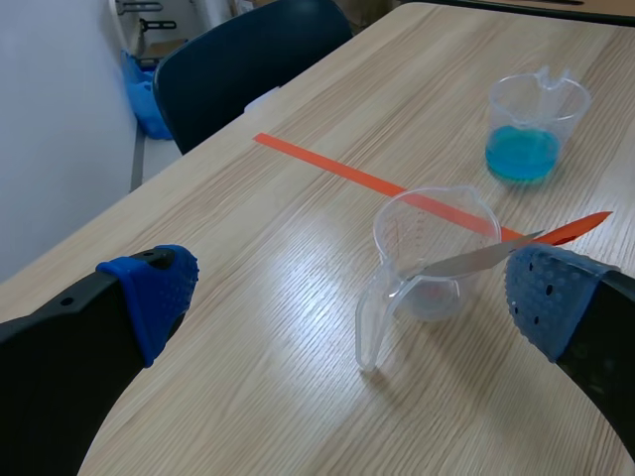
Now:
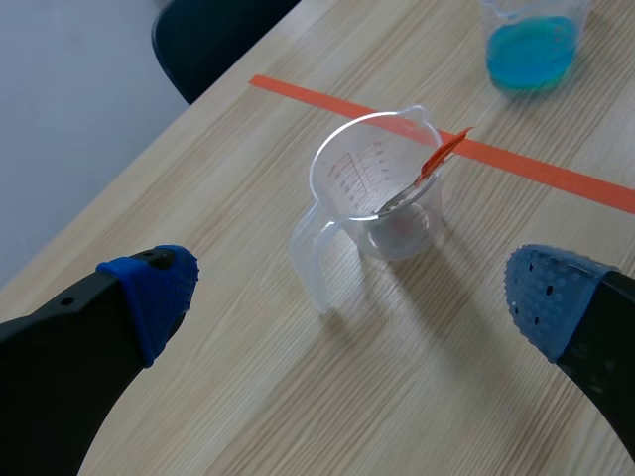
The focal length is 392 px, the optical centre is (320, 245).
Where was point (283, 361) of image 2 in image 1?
[326, 421]
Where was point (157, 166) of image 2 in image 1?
[152, 207]
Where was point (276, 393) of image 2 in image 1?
[323, 455]
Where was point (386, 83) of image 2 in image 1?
[395, 160]
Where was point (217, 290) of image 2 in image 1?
[240, 343]
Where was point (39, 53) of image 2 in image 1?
out of view
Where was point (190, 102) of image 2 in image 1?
[183, 150]
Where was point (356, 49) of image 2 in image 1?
[361, 125]
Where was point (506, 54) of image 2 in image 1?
[509, 151]
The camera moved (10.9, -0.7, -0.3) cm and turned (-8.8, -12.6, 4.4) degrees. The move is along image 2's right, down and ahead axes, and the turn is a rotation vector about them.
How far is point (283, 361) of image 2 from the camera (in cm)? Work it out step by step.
Match in image 1: (326, 421)
Lens distortion: small
With the camera's turn undone = (326, 421) rotated by (8.8, 12.6, -4.4) degrees = (422, 353)
Parallax in x = 422 - 283 = 139 px
Pixels from centre = 422 - 320 = 102 px
Depth = (focal length * move right - pixels from centre * move ahead) / parallax = (392 * 10.9 - 102 * (-0.3)) / 139 = (4272.8 - (-30.6)) / 139 = 4303.4 / 139 = 31.0 cm
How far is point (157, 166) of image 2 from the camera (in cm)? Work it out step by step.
Match in image 1: (152, 207)
Lens distortion: small
With the camera's turn undone = (152, 207) rotated by (8.8, 12.6, -4.4) degrees = (240, 159)
Parallax in x = 240 - 157 = 83 px
Pixels from centre = 240 - 320 = -80 px
Depth = (focal length * move right - pixels from centre * move ahead) / parallax = (392 * 10.9 - (-80) * (-0.3)) / 83 = (4272.8 - 24) / 83 = 4248.8 / 83 = 51.2 cm
